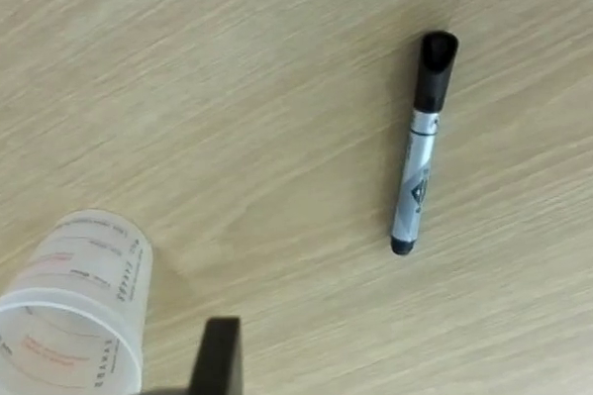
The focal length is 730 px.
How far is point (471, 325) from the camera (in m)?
0.50
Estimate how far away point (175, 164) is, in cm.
42.7
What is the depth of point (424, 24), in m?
0.38
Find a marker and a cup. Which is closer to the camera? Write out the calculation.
Marker: pixel (439, 45), depth ~ 36.9 cm
Cup: pixel (51, 342), depth ~ 43.3 cm
Depths: 36.9 < 43.3
Answer: marker
